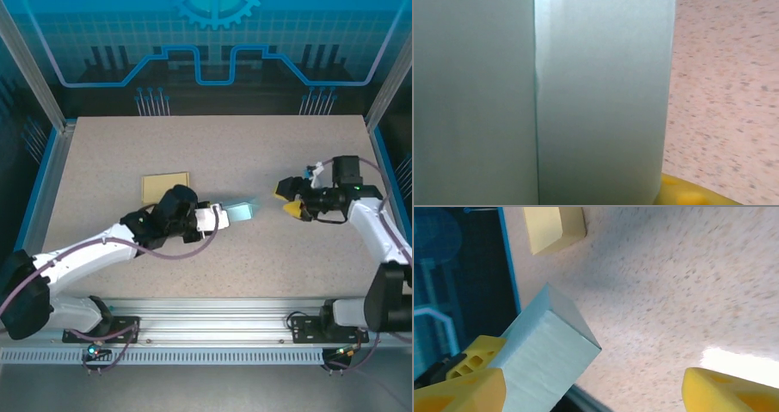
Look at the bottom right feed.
What's the z-distance of the box seen at (545, 355) from the camera, in millimeters?
Answer:
About 143 millimetres
what's the side-to-side gap from the fingers to the box seen at (545, 355)
Use millimeters.
Answer:
27 millimetres to the left
